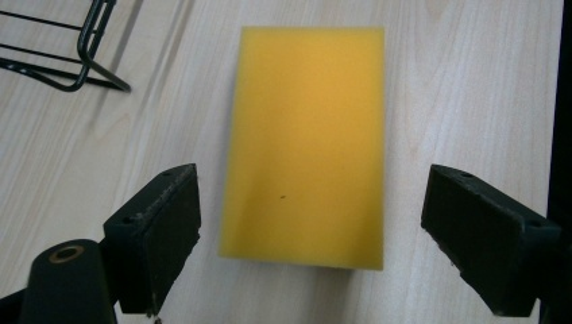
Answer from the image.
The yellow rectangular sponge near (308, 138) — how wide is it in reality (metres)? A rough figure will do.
approx. 0.07 m
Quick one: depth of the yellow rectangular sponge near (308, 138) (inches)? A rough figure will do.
approx. 5 in
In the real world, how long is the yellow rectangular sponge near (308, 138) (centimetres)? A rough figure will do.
approx. 11 cm
